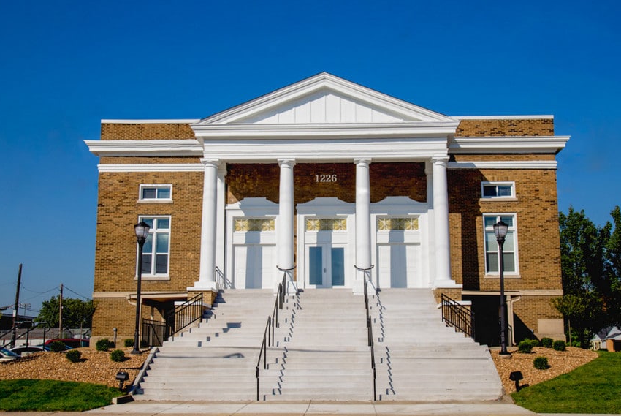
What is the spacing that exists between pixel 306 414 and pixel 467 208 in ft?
52.2

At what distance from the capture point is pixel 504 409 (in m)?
15.5

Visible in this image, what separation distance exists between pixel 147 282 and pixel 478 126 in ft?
48.7

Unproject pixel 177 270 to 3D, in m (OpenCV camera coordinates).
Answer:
(-5.30, 2.49, 28.52)

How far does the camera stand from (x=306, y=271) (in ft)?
92.9

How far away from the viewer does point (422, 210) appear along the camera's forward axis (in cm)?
2851

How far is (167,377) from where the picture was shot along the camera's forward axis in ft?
61.4

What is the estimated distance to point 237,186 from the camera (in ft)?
96.5

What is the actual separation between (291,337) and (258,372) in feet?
13.9

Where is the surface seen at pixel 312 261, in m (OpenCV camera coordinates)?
(0.08, 2.15, 28.57)

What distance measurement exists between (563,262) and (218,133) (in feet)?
92.1

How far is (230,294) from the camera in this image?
1027 inches

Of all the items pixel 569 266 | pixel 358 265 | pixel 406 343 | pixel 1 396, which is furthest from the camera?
pixel 569 266

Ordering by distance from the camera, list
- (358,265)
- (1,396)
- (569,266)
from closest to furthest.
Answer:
1. (1,396)
2. (358,265)
3. (569,266)

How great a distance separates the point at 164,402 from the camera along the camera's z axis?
56.8ft

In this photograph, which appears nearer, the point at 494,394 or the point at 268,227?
the point at 494,394

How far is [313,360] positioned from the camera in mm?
19430

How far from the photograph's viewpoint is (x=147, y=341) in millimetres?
27472

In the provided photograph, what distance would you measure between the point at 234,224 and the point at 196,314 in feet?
18.1

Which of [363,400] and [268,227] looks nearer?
[363,400]

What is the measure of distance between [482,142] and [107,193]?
1542 centimetres

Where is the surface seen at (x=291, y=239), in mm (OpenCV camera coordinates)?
(-716, 1166, 26331)
